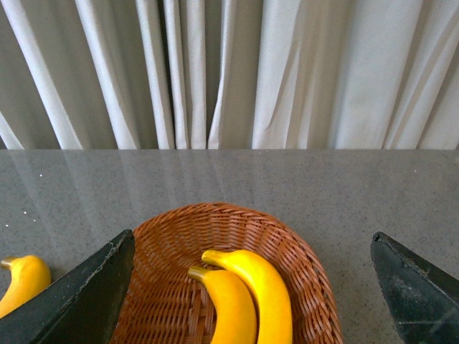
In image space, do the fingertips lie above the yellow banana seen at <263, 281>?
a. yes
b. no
a
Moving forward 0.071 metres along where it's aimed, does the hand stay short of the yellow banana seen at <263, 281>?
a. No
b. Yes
b
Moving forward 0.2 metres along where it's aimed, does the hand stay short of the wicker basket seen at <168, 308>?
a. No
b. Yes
a
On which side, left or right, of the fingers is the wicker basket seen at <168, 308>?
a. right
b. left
b
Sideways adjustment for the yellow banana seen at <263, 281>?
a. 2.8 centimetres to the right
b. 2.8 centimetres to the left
a
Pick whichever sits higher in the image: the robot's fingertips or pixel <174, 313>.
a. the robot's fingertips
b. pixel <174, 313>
a
